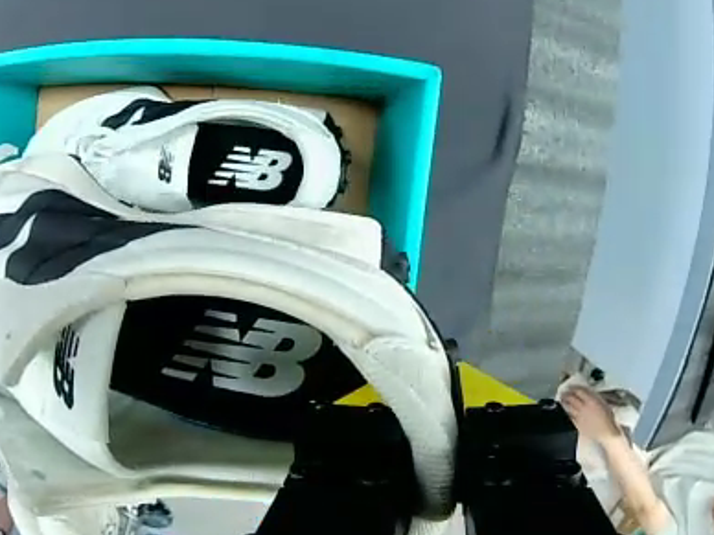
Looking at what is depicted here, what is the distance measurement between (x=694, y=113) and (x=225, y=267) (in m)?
0.746

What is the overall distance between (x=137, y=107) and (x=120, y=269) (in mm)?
216

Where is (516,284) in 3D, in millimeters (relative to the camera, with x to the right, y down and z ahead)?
(163, 20, 380)

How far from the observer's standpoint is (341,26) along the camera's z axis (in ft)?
0.935

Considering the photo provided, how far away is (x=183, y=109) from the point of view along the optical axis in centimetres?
21.5

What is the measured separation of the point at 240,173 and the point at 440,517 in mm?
245

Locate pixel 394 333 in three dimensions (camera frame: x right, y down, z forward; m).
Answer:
(0.008, 0.015, 0.089)

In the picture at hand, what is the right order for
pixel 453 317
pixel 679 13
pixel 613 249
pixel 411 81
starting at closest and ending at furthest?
pixel 411 81
pixel 453 317
pixel 679 13
pixel 613 249

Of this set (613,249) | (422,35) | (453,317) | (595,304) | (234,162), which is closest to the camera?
(234,162)

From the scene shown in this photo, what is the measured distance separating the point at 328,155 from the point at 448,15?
0.676 feet

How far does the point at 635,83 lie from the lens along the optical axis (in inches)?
22.41

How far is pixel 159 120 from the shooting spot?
208 mm

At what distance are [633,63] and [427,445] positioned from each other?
33.59 inches

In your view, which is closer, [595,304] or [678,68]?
[678,68]

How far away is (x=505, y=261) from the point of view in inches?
14.57

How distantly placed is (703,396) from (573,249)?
558 mm

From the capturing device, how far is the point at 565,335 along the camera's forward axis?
41.1 centimetres

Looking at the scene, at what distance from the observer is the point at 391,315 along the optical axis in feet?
0.301

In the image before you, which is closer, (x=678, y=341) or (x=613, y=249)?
(x=678, y=341)

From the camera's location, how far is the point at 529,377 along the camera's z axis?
420 millimetres

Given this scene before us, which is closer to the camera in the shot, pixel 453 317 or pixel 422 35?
pixel 422 35

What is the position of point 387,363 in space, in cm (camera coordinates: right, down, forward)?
(0.6, 2.1, 8.5)

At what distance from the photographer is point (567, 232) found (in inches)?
14.55
